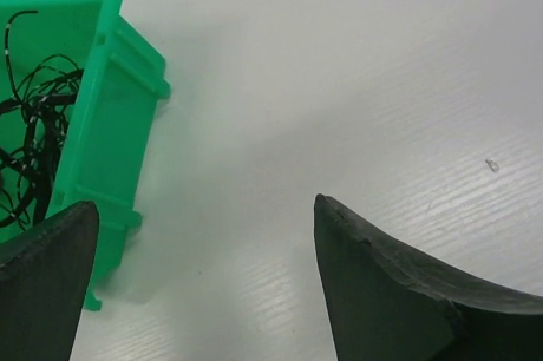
Sideways move to line up with the green bin at (x=119, y=89), please.
2.1 inches to the left, roughly.
How far ahead of the fingertips is the green bin at (x=119, y=89), measured along the gripper's pointing direction?
Approximately 4.8 inches.
